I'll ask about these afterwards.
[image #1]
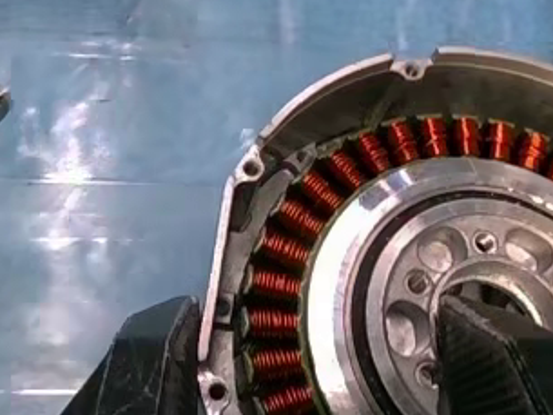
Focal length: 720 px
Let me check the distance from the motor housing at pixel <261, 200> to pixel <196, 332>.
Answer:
2.5 cm
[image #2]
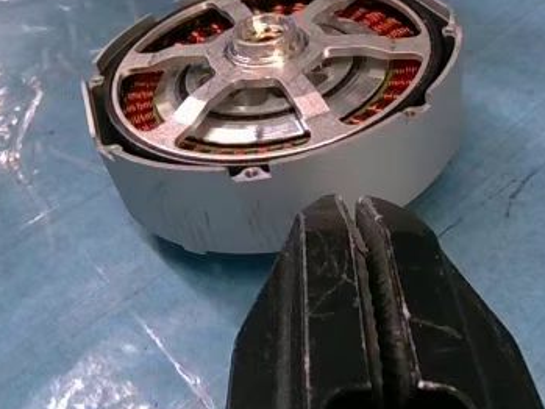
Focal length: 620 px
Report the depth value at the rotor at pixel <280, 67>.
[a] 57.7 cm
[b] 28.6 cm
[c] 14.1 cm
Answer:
c
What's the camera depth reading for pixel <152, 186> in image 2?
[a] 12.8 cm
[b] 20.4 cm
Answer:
a
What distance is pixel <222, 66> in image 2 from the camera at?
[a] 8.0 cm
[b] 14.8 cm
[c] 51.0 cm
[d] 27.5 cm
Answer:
b
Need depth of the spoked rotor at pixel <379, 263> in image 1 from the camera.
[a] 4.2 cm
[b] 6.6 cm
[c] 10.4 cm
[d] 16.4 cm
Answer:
c
